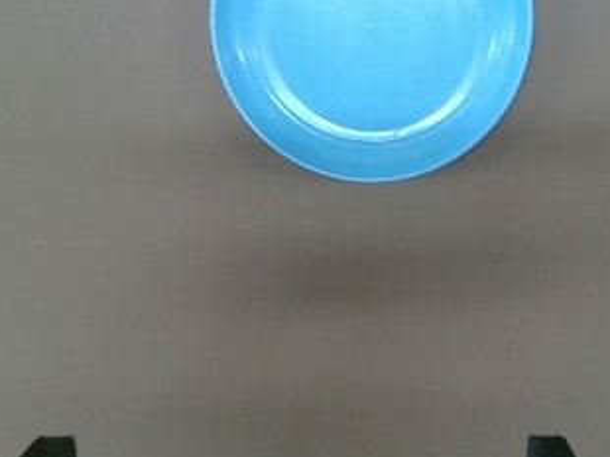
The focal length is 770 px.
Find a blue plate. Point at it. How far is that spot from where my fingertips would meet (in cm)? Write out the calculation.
Where the fingertips would meet: pixel (304, 452), depth: about 16.4 cm
Blue plate: pixel (372, 18), depth: about 48.4 cm
Ahead = object depth - fingertip depth = 48.4 - 16.4 = 32.0 cm
Right of the fingertips: about 2.3 cm
Down from the fingertips: about -15.4 cm
Straight-line distance = sqrt(ahead^2 + right^2 + down^2) = sqrt(32.0^2 + 2.3^2 + (-15.4)^2) = 35.6 cm
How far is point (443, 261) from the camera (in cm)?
52.2
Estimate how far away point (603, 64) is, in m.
0.49
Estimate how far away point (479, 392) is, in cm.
54.2
